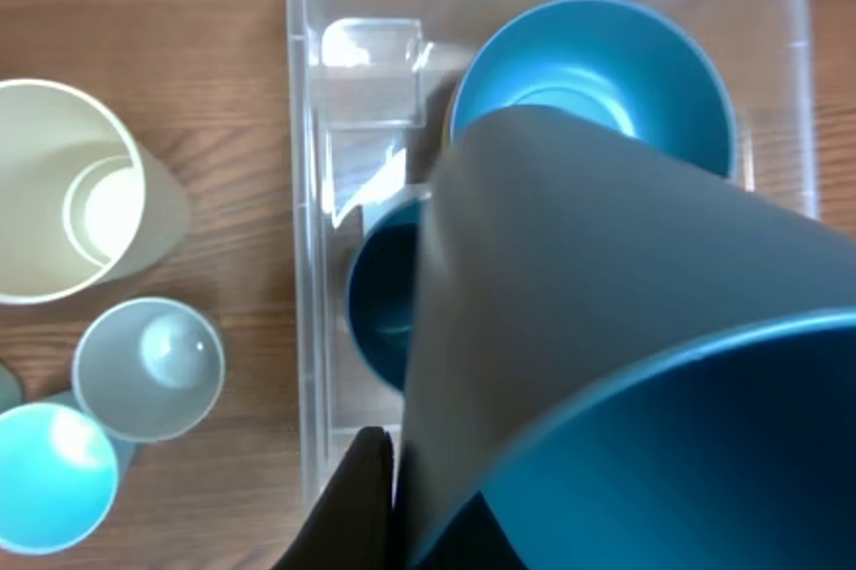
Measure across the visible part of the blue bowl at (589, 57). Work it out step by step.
Physical size ~ 15.2 cm
Edges: (473, 60), (727, 95)
Size in the image = sqrt((727 - 473)**2 + (95 - 60)**2) = 256 px
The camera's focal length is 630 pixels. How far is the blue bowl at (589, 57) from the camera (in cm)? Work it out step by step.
Depth = focal length * physical size / size in the image = 630 * 15.2 / 256 = 37.4 cm
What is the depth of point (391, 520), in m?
0.077
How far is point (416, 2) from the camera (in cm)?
41.0
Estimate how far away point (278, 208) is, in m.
0.428
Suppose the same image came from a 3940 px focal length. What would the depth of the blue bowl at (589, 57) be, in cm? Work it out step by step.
Depth = focal length * physical size / size in the image = 3940 * 15.2 / 256 = 233.9 cm
